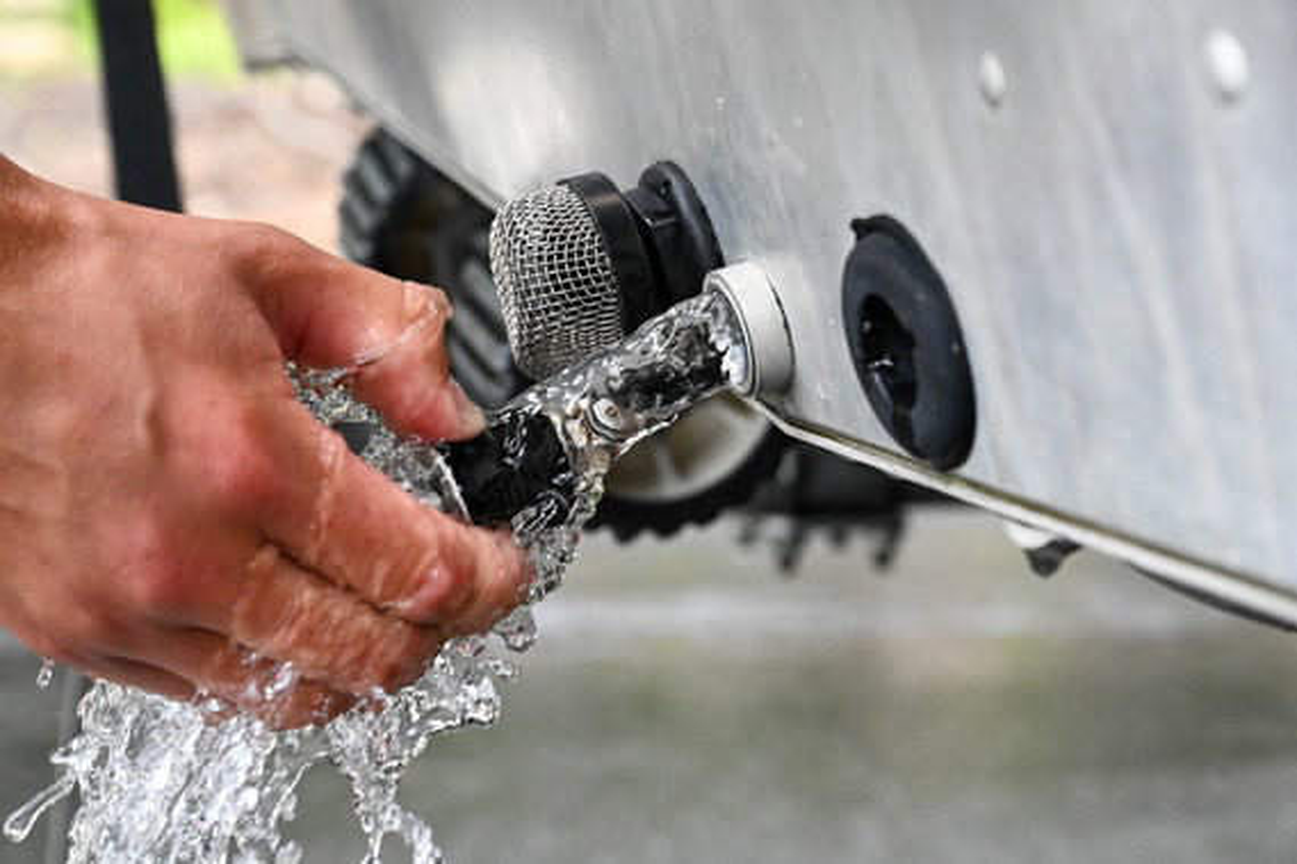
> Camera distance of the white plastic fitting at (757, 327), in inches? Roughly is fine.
About 26 in.
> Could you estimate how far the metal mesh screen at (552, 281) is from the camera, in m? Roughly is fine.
About 0.70 m.
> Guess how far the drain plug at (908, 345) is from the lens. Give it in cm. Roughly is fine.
It's about 59 cm away.
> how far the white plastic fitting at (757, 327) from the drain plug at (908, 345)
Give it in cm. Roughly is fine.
Somewhere around 8 cm.
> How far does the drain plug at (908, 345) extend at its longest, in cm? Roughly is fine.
7 cm.
